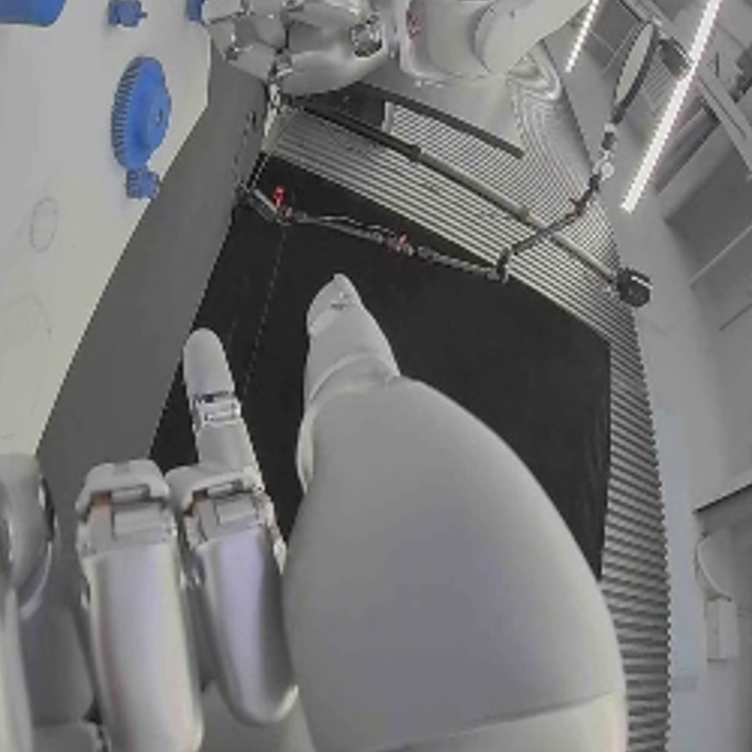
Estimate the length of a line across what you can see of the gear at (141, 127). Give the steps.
Real size ≈ 8.2 cm
Edges: (141, 58), (141, 200)
Size in pixels = 200 − 58 = 142 px
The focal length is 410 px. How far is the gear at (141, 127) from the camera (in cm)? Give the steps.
Distance from the camera = focal length × real size ÷ size in pixels = 410 × 8.2 ÷ 142 = 23.7 cm
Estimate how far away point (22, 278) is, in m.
0.172
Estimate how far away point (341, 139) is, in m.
1.036
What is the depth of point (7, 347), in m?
0.174
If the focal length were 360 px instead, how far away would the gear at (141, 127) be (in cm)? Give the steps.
Distance from the camera = focal length × real size ÷ size in pixels = 360 × 8.2 ÷ 142 = 20.8 cm
